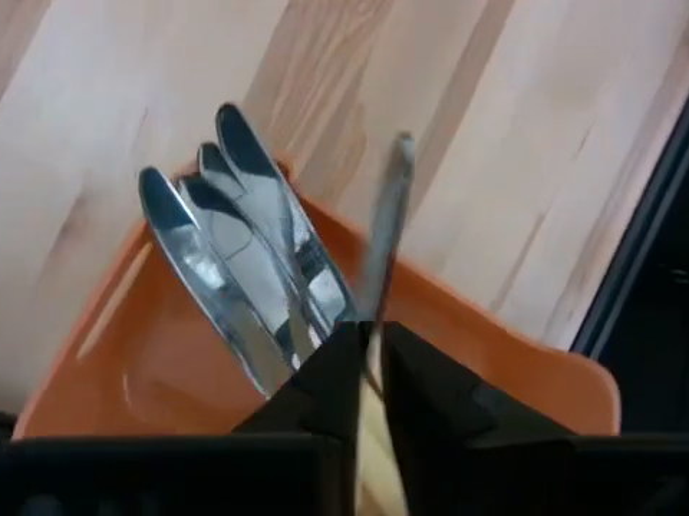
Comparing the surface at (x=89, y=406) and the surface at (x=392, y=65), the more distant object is the surface at (x=392, y=65).
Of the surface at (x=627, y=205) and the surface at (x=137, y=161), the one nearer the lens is the surface at (x=137, y=161).
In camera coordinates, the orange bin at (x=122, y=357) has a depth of 21.4 cm.
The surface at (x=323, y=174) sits 23.4 cm from the camera.
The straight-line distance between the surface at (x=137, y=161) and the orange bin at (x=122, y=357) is 9.2 cm.
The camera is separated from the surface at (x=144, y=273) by 21.3 cm.
